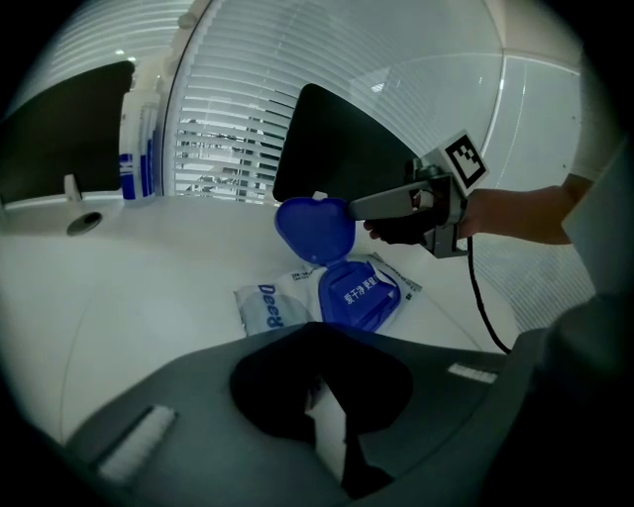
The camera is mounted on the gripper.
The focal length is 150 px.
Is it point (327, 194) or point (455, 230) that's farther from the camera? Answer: Point (327, 194)
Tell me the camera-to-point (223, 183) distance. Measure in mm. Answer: 250 mm
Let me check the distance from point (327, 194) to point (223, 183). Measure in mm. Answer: 219 mm
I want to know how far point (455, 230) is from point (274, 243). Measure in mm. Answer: 233 mm
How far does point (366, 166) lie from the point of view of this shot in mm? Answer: 311 mm
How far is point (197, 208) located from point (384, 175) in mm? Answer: 420 mm
